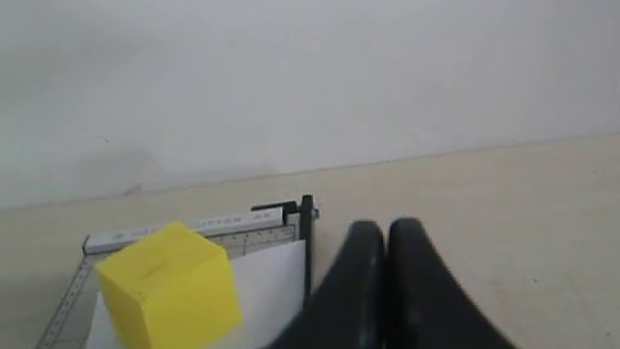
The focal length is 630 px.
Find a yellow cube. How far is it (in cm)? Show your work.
Pixel: (168, 289)
Edge pixels: (113, 329), (230, 266)
Size in the image = √((230 − 113)² + (329 − 266)²) = 133 px
Actual size ≈ 8.7 cm
Depth = focal length × actual size / size in the image = 630 × 8.7 / 133 = 41.2 cm
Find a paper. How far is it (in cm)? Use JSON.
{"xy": [268, 276], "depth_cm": 47.2}
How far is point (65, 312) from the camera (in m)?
0.460
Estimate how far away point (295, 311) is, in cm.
43.5
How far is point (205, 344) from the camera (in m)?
0.410
